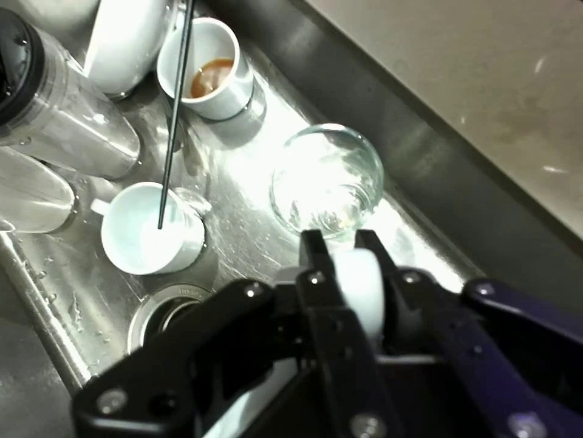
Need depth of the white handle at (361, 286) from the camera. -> 0.135 metres
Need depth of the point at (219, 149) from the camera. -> 0.488 metres
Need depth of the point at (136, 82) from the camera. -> 0.451 metres
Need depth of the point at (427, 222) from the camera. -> 0.421 metres
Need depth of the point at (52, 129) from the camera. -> 0.349 metres
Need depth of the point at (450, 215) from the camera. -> 0.363 metres
